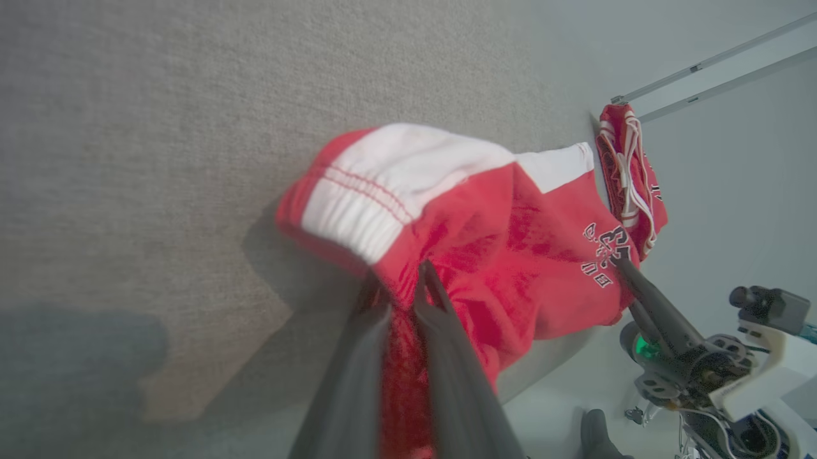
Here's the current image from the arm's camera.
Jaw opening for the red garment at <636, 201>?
Around 0.061 metres across.

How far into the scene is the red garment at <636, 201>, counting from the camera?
0.354 metres from the camera.

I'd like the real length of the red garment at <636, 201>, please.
It comes to about 0.178 metres.

